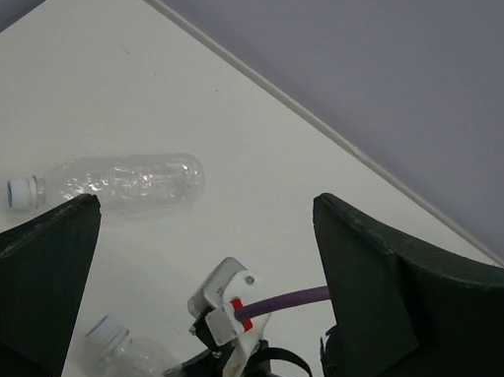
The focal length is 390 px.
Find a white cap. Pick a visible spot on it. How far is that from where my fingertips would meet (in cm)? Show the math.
Where the fingertips would meet: at (206, 202), depth ~ 14.9 cm
White cap: at (20, 188), depth ~ 35.4 cm
Ahead = object depth - fingertip depth = 35.4 - 14.9 = 20.5 cm
Right of the fingertips ~ -18.0 cm
Down from the fingertips ~ 1.0 cm
Distance = sqrt(ahead**2 + right**2 + down**2) = sqrt(20.5**2 + (-18.0)**2 + 1.0**2) = 27.3 cm
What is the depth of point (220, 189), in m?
0.54
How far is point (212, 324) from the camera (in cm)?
21.7
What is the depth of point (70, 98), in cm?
47.9
